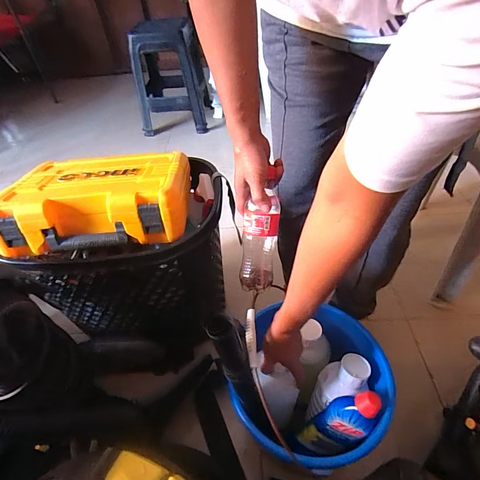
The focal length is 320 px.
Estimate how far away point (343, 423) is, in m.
0.486
